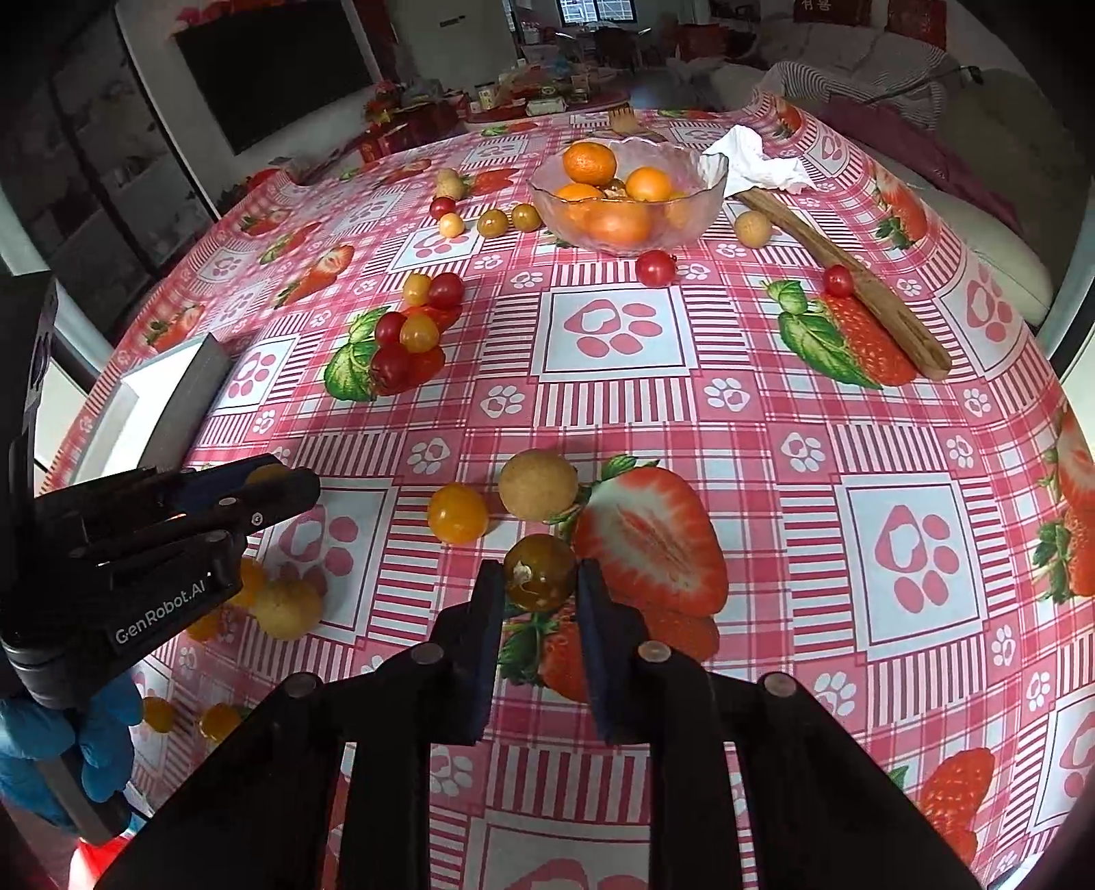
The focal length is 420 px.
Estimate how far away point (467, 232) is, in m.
0.29
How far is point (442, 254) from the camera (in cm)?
27.3
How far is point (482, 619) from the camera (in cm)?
8.7
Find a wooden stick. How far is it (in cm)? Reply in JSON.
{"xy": [819, 248], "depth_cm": 19.5}
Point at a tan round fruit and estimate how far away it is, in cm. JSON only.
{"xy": [538, 483], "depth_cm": 13.9}
